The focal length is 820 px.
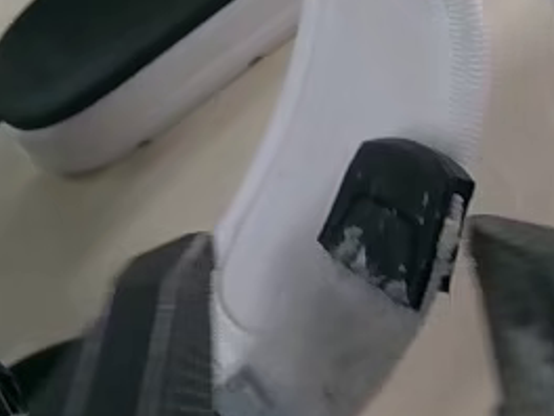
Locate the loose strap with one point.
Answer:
(374, 89)

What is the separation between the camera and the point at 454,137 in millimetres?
96

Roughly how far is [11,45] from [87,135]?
0.054 meters

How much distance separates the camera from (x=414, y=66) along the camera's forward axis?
0.335ft

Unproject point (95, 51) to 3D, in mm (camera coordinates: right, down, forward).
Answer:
(-57, -49, 260)

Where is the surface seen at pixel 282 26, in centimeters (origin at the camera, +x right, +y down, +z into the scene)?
(0.2, -5.7, 25.7)

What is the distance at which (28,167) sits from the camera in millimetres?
292

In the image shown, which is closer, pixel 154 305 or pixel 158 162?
pixel 154 305

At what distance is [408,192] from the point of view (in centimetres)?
9.6

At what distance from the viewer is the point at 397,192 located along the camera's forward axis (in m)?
0.097

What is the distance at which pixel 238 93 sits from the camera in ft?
0.854

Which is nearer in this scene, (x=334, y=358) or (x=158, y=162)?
(x=334, y=358)

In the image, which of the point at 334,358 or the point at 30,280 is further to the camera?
the point at 30,280

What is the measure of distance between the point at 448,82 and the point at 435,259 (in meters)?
0.021

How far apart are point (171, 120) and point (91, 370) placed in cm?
19.7

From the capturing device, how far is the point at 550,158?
19.2 cm

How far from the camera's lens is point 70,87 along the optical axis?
0.842ft

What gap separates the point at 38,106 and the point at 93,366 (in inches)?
7.90
